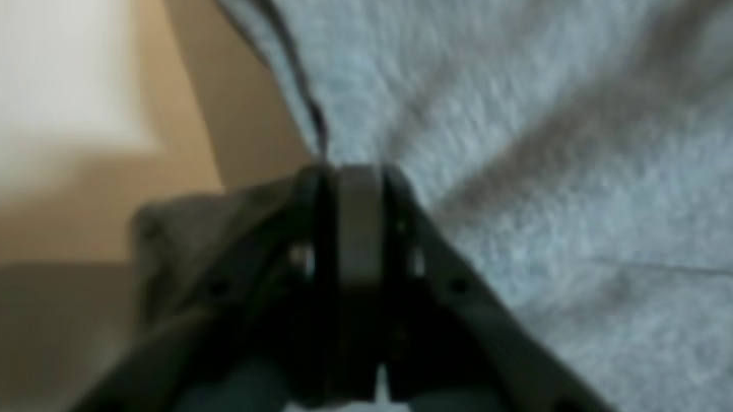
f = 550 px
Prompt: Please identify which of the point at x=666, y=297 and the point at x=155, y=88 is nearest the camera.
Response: The point at x=155, y=88

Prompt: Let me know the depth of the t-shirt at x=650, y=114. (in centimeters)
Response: About 16.3 cm

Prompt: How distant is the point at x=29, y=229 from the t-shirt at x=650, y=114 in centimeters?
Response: About 18.0 cm

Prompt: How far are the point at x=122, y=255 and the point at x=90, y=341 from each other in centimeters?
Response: About 2.8 cm

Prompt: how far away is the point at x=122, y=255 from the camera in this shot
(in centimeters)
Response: About 15.3 cm

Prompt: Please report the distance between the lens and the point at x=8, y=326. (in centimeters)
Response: About 15.4 cm

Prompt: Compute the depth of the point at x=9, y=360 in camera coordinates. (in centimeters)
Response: About 15.5 cm

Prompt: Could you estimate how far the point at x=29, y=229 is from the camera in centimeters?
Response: About 15.2 cm

